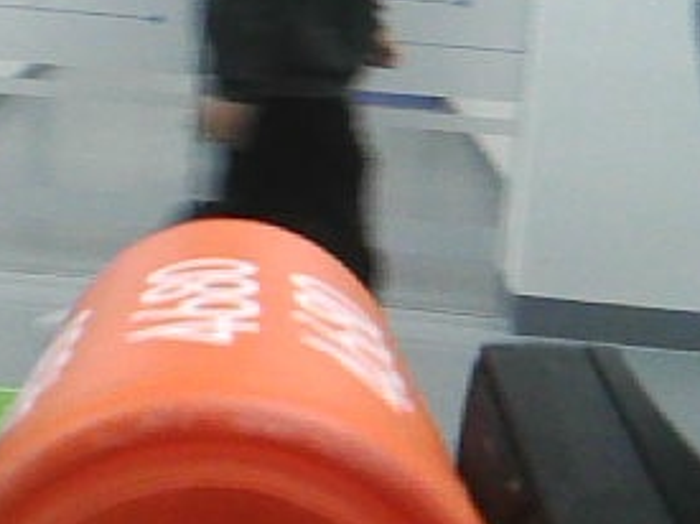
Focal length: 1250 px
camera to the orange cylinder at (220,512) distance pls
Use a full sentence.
Looking through the camera, the orange cylinder at (220,512) is about 9.2 cm away.
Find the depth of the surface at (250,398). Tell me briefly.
The depth at the surface at (250,398) is 9.3 cm.
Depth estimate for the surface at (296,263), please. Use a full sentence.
In this image, the depth of the surface at (296,263) is roughly 13.4 cm.
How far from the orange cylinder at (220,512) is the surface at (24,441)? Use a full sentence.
The distance separating the surface at (24,441) and the orange cylinder at (220,512) is roughly 1.5 cm.
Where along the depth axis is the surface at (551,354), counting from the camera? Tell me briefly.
The depth at the surface at (551,354) is 11.4 cm.
